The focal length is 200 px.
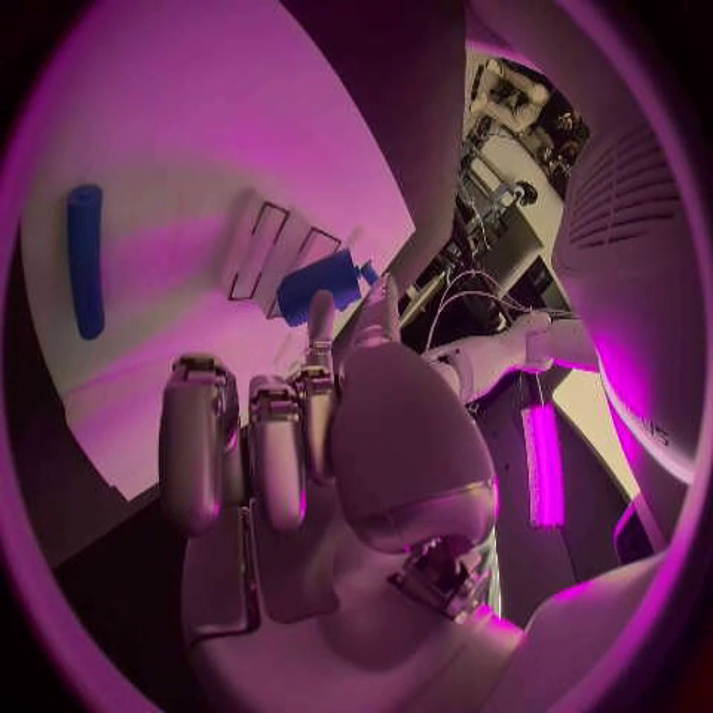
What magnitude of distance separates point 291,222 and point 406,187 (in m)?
0.155

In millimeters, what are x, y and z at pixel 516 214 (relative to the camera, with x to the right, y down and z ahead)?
(1173, -813, 997)

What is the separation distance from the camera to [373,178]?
0.143 m

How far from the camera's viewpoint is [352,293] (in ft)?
0.446

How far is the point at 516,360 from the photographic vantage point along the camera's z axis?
365 mm

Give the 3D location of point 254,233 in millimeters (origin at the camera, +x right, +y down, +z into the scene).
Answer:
(-51, -52, 91)

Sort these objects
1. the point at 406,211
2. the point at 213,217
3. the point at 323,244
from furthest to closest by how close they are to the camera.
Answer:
the point at 406,211, the point at 323,244, the point at 213,217

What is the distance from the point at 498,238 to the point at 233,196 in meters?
1.632

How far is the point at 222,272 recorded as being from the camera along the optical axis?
0.103 metres

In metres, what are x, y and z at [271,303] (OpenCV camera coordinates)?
(-0.059, -0.031, 0.136)

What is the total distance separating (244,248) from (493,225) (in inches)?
65.24

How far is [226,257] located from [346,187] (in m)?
0.095

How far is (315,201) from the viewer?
12.0 centimetres

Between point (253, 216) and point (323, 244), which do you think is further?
point (323, 244)

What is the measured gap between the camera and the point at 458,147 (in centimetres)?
19.5

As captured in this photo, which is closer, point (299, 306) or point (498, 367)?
point (299, 306)

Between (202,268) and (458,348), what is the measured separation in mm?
417

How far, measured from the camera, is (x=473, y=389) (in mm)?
362

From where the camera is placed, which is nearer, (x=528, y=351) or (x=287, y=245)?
(x=287, y=245)

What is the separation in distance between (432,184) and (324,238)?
208 millimetres

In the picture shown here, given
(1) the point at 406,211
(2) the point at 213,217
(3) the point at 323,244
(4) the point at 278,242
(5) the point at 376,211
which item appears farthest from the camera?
(1) the point at 406,211

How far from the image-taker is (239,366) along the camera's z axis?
0.622ft

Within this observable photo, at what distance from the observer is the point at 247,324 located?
0.157m
